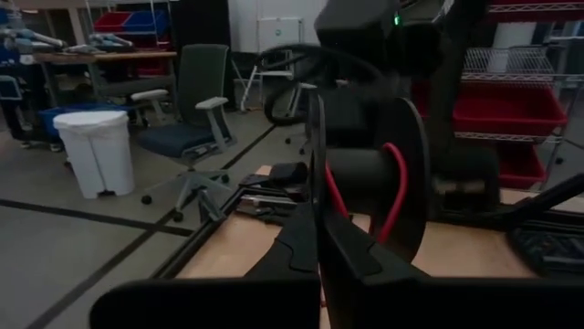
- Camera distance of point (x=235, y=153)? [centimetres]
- Roughly 311.2 cm.
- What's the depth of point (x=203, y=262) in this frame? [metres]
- Roughly 0.447 m.
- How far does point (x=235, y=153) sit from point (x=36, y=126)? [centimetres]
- Roughly 213.5 cm.
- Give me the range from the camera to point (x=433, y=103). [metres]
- Roughly 0.494 m.
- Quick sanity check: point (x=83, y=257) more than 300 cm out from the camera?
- No.
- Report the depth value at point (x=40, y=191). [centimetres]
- Roughly 231.8 cm.
